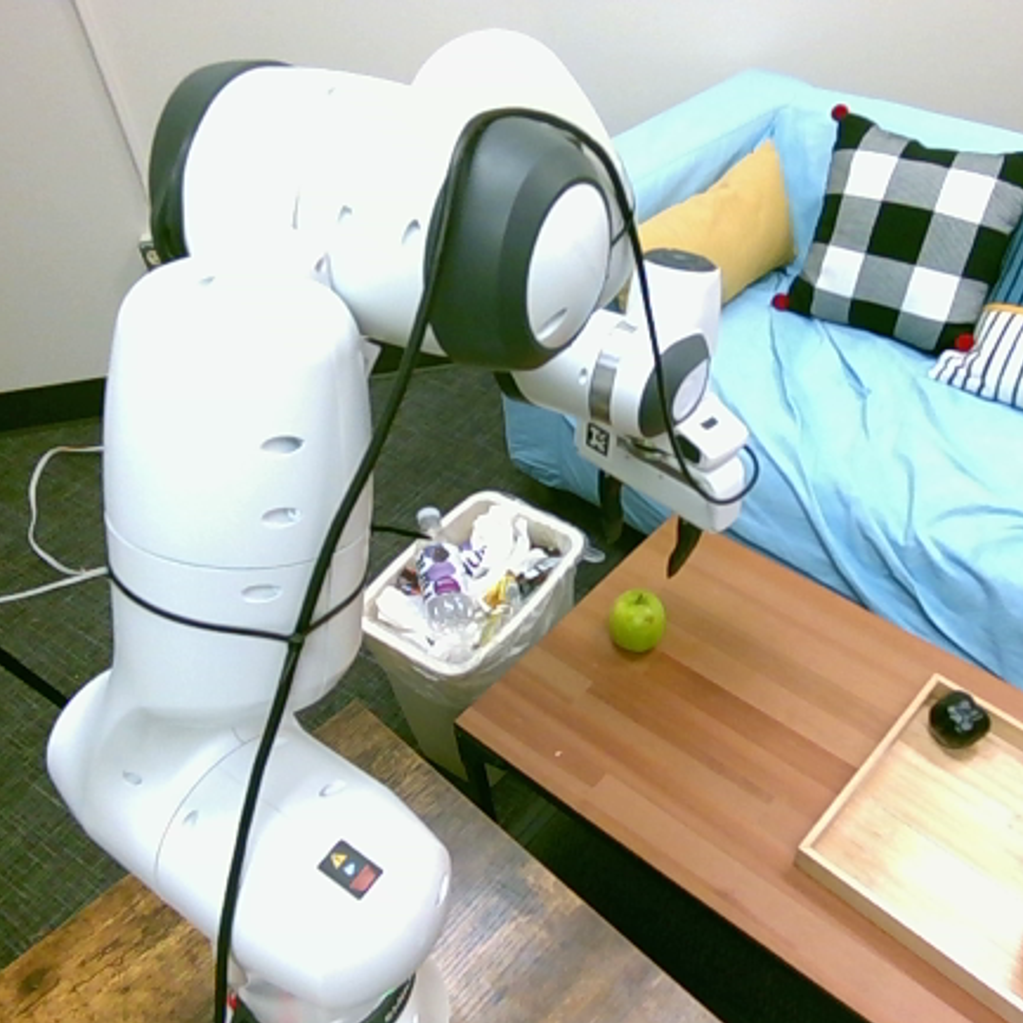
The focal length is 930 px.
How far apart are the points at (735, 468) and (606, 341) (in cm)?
20.7
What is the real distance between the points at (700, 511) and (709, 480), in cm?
4.7
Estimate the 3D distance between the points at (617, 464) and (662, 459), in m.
0.067
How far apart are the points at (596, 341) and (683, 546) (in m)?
0.287
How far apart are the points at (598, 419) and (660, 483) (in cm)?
16.7
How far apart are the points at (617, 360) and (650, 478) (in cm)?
20.9
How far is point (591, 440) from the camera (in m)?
1.013
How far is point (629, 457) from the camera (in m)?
0.981
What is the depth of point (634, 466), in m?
0.982
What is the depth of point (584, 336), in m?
0.798
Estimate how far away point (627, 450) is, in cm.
98.2
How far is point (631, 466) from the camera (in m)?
0.985
